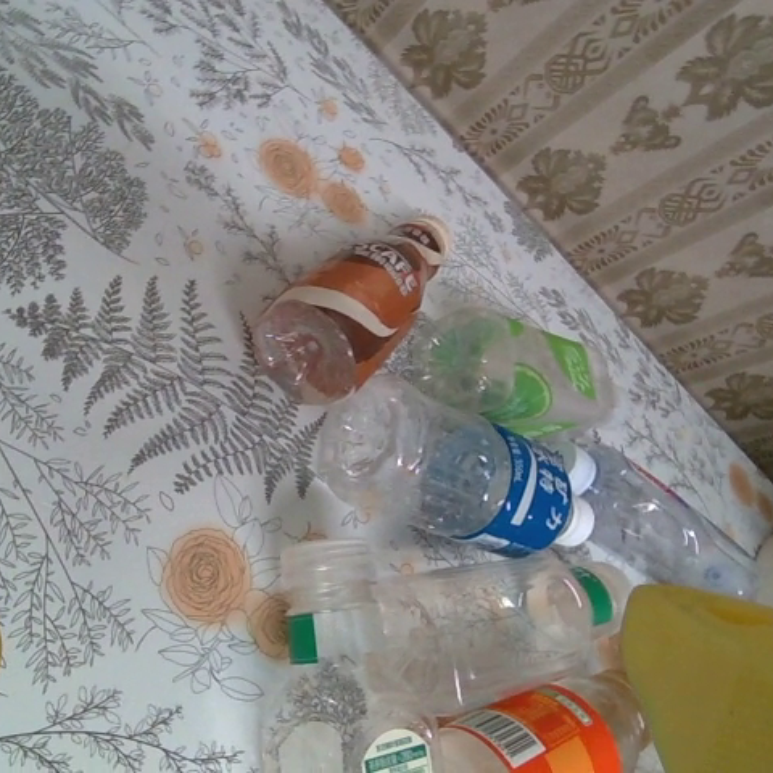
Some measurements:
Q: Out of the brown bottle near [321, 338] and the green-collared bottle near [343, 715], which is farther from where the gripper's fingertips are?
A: The green-collared bottle
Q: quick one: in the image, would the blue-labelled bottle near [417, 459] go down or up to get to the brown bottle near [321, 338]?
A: Up
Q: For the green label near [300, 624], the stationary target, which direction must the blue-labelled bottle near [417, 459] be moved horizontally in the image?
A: Left
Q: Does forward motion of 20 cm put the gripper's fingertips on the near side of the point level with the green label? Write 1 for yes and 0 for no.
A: 0
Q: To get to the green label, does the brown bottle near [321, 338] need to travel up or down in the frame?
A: Down
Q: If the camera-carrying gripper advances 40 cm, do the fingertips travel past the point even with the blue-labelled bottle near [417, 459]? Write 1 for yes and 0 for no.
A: 1
